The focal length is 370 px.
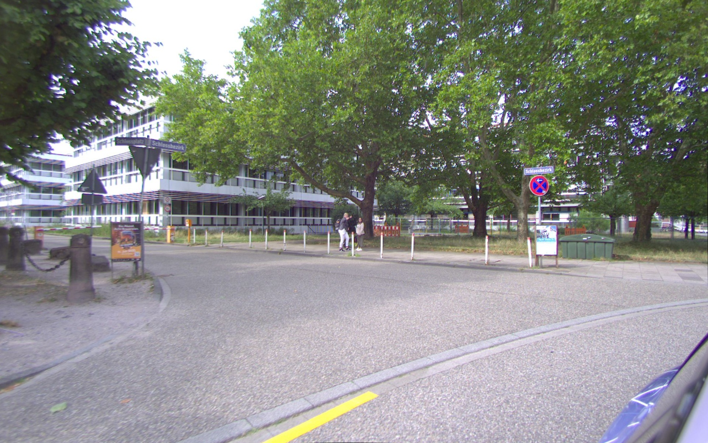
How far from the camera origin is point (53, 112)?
6.90 metres

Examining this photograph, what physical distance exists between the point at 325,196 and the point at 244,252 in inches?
1131

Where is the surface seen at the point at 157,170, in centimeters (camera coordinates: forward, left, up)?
(3121, 1635, 381)

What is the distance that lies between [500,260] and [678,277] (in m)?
4.64

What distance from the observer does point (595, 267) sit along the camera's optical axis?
1074 centimetres

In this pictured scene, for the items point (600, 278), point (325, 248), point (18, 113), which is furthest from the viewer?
point (325, 248)

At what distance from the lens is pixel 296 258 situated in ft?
45.6

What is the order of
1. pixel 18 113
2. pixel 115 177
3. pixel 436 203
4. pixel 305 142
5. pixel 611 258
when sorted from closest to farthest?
pixel 18 113 < pixel 611 258 < pixel 305 142 < pixel 115 177 < pixel 436 203

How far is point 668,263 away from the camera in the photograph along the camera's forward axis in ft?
37.4

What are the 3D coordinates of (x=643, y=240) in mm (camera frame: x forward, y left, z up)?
(21745, -17480, -1354)

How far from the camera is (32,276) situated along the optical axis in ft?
28.3

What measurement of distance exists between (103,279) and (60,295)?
196 cm

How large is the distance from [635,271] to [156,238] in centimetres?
2754

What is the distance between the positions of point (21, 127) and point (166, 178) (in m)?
23.5

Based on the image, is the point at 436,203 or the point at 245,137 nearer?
the point at 245,137

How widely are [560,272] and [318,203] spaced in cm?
3711

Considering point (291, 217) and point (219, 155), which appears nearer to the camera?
point (219, 155)

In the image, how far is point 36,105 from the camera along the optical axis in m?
6.91

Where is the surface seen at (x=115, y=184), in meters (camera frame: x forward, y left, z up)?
(36.87, 23.54, 3.24)

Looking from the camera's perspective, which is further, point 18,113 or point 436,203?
point 436,203

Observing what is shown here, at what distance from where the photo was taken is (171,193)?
97.9ft

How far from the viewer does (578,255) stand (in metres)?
13.4

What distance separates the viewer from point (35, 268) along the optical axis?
10.2 m
